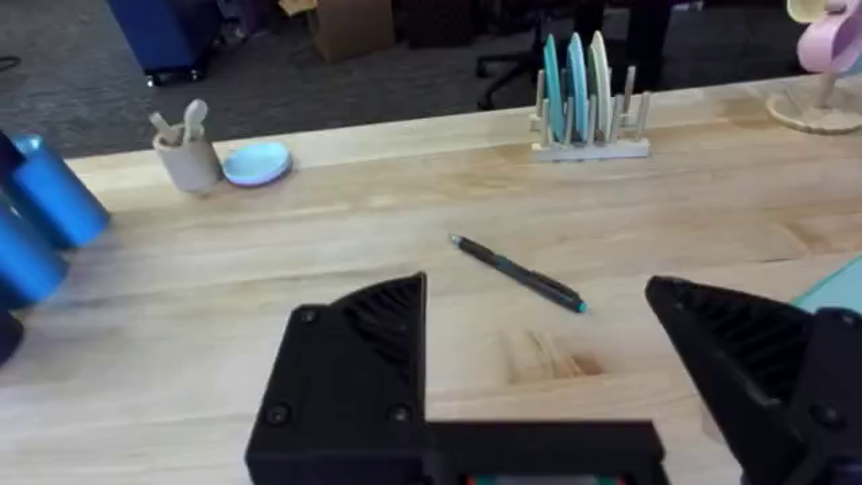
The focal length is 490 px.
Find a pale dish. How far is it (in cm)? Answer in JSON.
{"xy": [256, 163], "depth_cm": 60.7}
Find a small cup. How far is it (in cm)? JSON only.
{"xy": [186, 155], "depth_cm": 56.0}
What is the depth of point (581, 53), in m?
0.49
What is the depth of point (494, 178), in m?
0.55
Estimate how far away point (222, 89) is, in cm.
296.1
